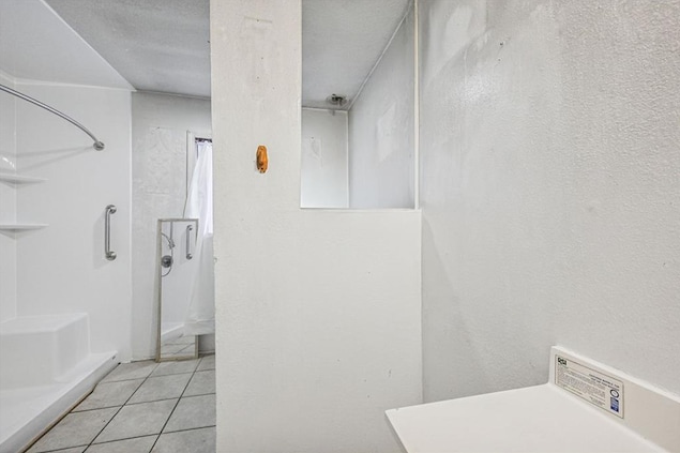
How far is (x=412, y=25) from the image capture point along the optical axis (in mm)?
1428

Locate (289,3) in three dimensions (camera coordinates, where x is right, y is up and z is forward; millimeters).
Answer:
(-200, 885, 1159)

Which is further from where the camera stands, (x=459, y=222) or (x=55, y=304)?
(x=55, y=304)

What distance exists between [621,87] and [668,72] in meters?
0.07

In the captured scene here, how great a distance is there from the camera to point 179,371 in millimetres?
2215

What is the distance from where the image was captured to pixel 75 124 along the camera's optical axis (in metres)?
2.17

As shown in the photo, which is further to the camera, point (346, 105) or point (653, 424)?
point (346, 105)

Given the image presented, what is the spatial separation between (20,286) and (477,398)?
3.12m

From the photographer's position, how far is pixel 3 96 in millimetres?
2105

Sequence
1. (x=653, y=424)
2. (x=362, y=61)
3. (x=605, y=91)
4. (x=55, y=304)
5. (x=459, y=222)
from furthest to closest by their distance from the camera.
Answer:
(x=55, y=304) → (x=362, y=61) → (x=459, y=222) → (x=605, y=91) → (x=653, y=424)

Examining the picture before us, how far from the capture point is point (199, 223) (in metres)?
2.52

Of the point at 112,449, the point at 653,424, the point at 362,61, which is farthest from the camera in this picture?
the point at 362,61

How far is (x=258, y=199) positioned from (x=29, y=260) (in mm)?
2335

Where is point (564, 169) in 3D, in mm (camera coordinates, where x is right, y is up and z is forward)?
(511, 129, 662)

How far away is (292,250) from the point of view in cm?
117

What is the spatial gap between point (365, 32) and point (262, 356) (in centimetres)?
173

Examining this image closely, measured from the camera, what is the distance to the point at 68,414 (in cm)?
168

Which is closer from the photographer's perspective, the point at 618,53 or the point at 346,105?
the point at 618,53

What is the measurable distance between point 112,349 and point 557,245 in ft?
9.85

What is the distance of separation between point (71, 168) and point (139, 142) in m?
0.52

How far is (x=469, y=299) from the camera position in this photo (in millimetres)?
999

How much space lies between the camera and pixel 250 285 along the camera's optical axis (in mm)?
1136

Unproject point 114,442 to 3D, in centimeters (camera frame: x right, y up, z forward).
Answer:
(-113, -108, 146)
